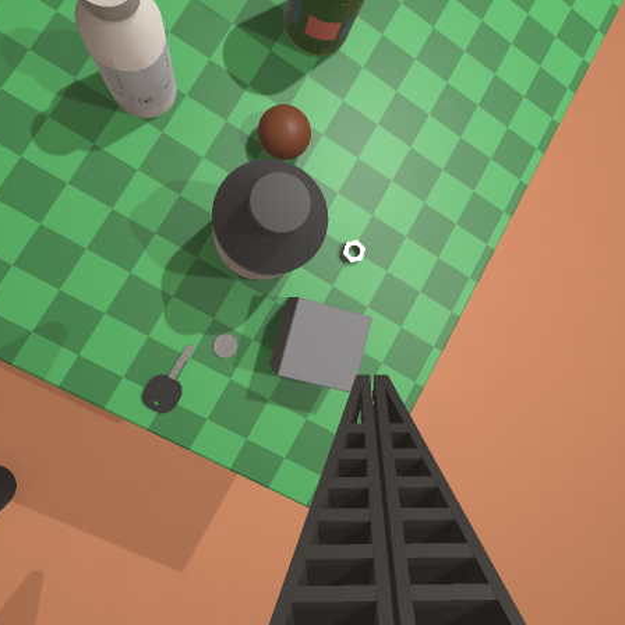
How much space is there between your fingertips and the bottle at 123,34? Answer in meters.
About 0.238 meters.
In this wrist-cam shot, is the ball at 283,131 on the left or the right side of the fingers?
Should be left.
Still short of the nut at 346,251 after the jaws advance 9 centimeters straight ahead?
yes
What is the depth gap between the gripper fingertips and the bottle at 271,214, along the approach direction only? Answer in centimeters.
Roughly 12.3 centimeters.
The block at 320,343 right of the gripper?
no
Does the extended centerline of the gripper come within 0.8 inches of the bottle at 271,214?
no
